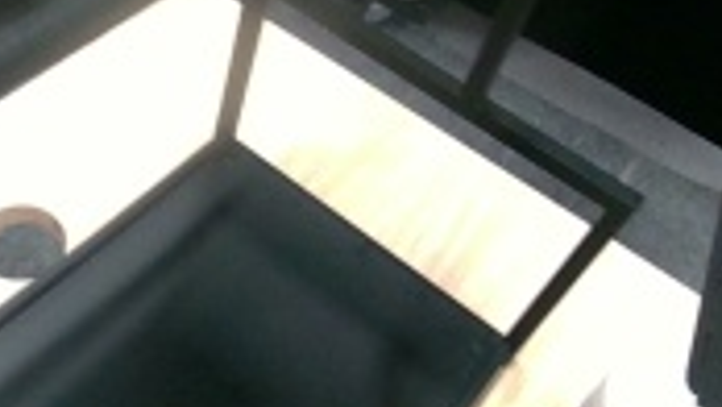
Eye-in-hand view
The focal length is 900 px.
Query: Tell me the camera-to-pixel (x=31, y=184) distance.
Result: 47.3cm
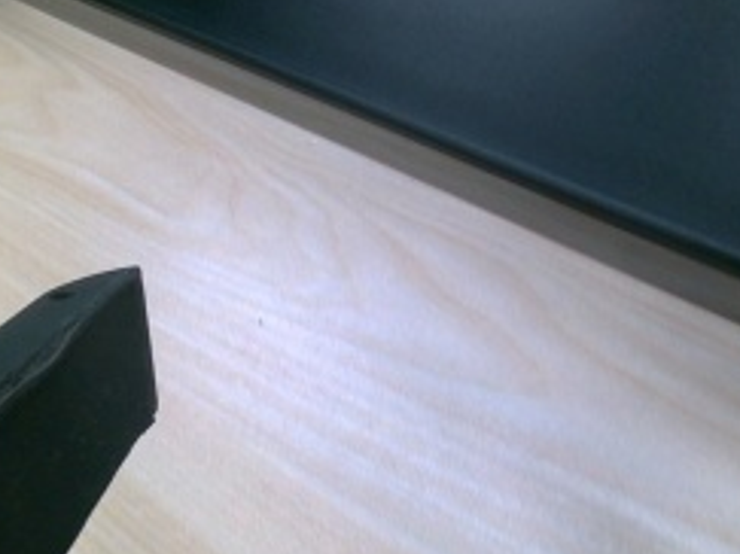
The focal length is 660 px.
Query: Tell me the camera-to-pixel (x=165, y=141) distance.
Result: 24.1cm
